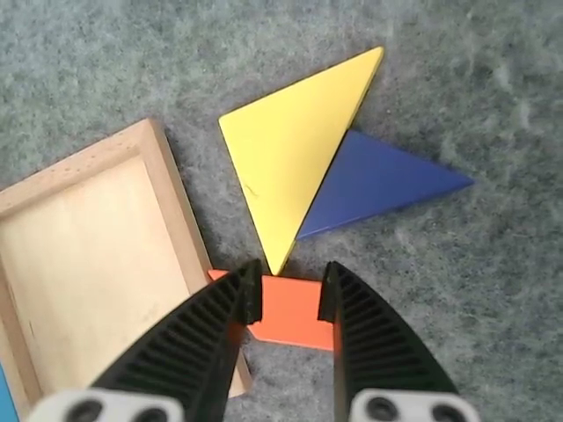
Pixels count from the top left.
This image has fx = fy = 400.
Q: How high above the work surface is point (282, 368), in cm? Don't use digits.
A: zero centimetres
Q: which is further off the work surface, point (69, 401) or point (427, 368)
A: point (69, 401)
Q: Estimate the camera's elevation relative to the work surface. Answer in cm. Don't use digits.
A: sixteen centimetres
